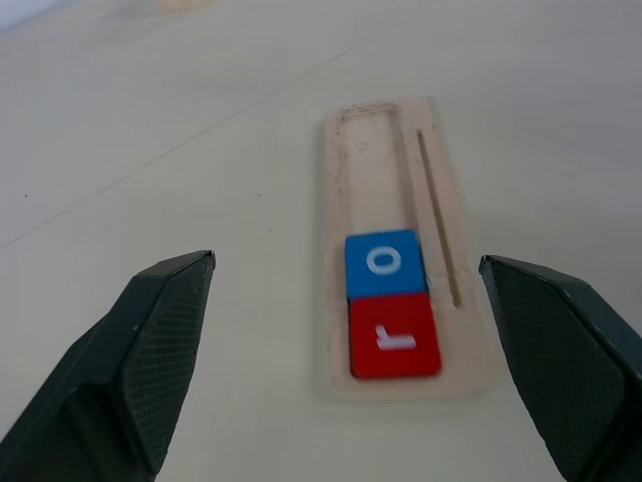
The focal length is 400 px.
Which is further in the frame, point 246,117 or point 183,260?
point 246,117

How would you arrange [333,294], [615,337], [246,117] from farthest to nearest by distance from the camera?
1. [246,117]
2. [333,294]
3. [615,337]

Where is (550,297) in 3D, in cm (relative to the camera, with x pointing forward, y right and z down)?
(7.4, 4.4, 1.1)

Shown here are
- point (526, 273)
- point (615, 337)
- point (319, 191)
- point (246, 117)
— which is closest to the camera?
point (615, 337)

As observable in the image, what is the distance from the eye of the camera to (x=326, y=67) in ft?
1.055

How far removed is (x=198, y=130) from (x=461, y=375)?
0.857 feet

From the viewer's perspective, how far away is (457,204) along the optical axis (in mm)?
203

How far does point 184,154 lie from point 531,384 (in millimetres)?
277

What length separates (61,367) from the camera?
0.196 feet

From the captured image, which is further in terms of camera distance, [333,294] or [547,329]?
[333,294]

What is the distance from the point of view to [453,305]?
167mm

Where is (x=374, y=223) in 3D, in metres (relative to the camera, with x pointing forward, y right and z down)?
(0.210, 0.029, -0.010)

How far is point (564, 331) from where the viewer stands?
7.0cm

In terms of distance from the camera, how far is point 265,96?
0.318 metres

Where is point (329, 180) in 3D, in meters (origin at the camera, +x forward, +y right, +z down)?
(0.241, 0.006, -0.038)

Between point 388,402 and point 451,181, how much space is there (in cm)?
12.3

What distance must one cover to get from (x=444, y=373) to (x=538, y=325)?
0.080m

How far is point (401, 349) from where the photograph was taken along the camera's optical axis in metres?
0.154

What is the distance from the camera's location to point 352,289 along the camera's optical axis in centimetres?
17.2

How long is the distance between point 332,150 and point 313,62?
119mm

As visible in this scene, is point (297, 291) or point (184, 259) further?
point (297, 291)

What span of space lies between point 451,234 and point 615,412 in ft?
0.450

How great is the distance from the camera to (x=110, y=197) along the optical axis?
11.31 inches
